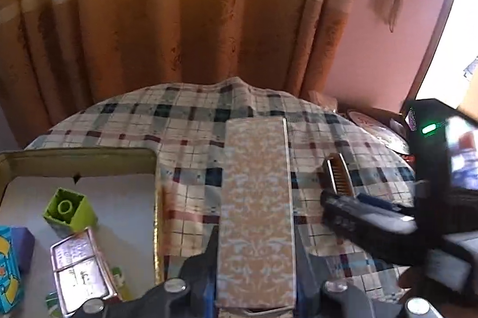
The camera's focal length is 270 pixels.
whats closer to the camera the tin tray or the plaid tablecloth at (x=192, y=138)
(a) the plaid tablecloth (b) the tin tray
(b)
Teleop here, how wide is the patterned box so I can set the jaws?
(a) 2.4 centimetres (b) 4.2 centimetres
(a)
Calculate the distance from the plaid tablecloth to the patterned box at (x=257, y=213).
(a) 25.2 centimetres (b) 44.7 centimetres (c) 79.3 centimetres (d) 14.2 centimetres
(a)
